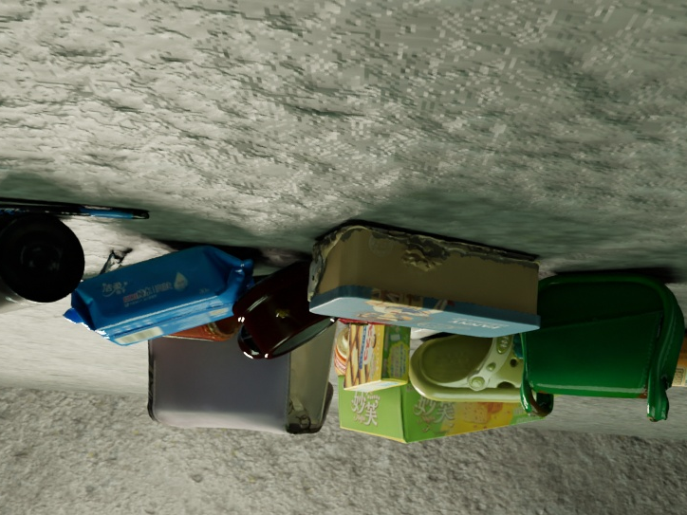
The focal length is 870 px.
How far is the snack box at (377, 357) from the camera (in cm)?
92.1
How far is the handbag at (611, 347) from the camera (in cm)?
71.4
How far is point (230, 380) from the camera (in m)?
0.87
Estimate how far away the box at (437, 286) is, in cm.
67.1
